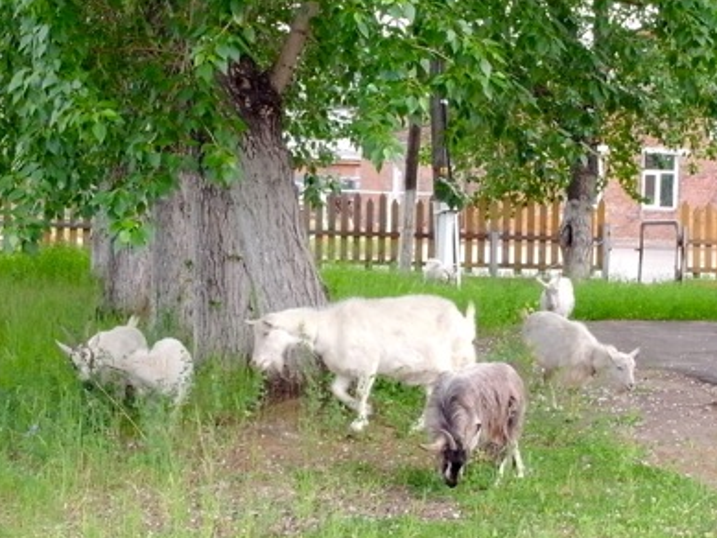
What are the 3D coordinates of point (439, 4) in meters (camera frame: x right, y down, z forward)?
(0.45, -1.48, 9.07)

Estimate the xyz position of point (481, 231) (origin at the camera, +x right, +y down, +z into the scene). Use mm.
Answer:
(2303, -705, 30351)

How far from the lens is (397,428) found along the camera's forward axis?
1060 cm

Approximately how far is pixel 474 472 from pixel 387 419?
1.79 meters

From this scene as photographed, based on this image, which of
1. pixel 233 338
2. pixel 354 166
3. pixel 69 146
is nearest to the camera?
pixel 69 146

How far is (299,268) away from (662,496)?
12.6 ft

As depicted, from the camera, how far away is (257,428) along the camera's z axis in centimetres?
1039

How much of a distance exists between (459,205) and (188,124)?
2238 mm

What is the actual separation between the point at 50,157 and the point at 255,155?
202 cm

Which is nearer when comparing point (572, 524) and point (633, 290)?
point (572, 524)

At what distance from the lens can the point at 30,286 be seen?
19880 mm

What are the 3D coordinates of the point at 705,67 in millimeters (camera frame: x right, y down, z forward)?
(2403, -1400, 11286)

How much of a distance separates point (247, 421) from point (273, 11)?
3.05 m

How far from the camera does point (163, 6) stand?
419 inches

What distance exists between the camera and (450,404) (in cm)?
852

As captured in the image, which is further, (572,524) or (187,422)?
(187,422)

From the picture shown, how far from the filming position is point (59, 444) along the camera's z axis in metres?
9.23

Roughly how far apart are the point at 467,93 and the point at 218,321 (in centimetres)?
313

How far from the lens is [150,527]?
792 cm

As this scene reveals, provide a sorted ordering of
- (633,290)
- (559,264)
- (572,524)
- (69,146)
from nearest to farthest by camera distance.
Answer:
(572,524)
(69,146)
(633,290)
(559,264)

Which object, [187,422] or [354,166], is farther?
[354,166]

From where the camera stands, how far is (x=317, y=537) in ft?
25.1

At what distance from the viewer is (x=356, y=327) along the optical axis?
1023cm
